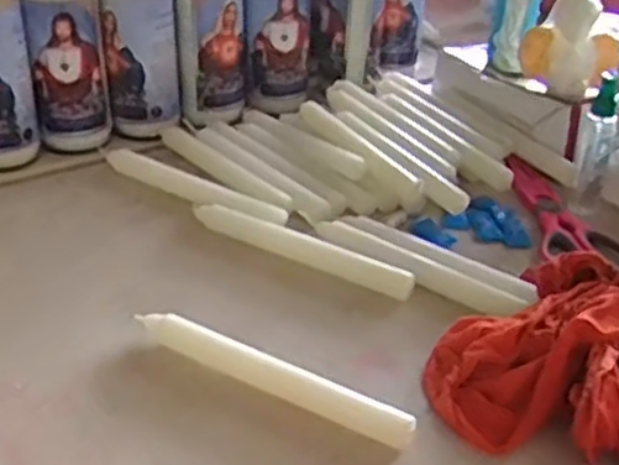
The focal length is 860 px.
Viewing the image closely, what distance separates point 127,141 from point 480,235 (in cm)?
37.3

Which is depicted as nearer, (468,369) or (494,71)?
(468,369)

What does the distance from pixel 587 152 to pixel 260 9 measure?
0.38m

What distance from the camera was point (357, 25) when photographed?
100.3 centimetres

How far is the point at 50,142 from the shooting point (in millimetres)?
890

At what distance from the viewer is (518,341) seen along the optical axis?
59.0cm

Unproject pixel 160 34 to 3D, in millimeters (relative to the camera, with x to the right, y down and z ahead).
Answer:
(-153, -204, 894)

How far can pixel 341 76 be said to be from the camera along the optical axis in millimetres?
1013

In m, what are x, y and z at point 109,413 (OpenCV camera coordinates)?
(-0.131, 0.119, 0.575)

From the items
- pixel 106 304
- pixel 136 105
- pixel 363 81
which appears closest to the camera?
pixel 106 304

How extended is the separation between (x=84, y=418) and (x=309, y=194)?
302 mm

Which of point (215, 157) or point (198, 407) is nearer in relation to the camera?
point (198, 407)

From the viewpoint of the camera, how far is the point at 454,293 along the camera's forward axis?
27.12 inches

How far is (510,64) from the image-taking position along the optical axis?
968mm

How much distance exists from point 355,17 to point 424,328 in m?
0.46

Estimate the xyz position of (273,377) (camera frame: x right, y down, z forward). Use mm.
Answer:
(-24, 98, 584)

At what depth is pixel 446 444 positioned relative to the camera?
55.0cm

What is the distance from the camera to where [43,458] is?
541 millimetres

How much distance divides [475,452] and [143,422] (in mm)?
215

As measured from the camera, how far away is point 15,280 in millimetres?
704

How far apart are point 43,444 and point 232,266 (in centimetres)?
21.9

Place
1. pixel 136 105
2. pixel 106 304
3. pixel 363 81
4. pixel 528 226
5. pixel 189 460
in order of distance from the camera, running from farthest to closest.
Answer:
1. pixel 363 81
2. pixel 136 105
3. pixel 528 226
4. pixel 106 304
5. pixel 189 460

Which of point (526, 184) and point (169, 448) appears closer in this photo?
point (169, 448)
